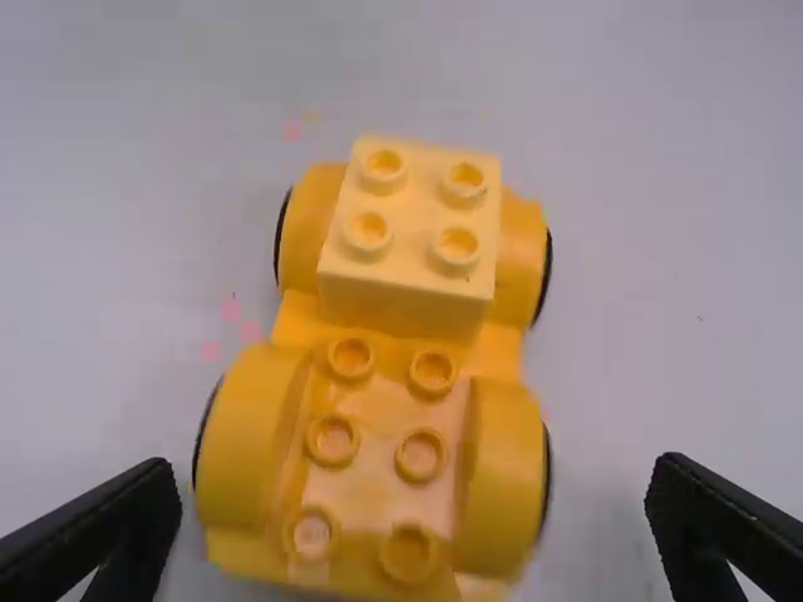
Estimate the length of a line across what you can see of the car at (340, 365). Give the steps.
Actual span ~ 5.5 cm
Edges: (237, 357), (524, 381)
Span in the image = sqrt((524 - 237)**2 + (381 - 357)**2) = 288 px
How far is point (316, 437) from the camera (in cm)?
8.5
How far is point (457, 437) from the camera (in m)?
0.089
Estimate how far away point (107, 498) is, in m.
0.074
